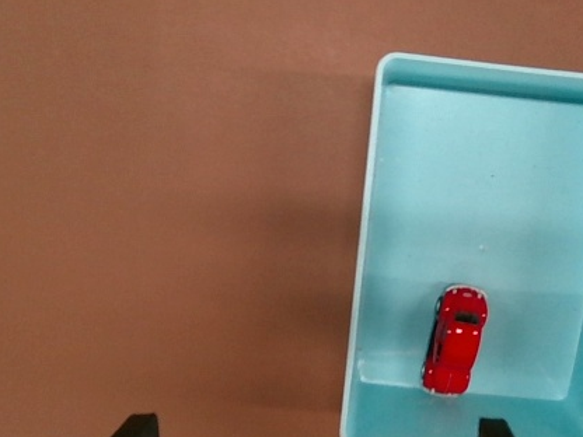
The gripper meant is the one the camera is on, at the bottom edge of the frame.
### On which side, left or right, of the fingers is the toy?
It's right for the toy.

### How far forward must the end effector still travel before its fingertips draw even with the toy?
12.8in.

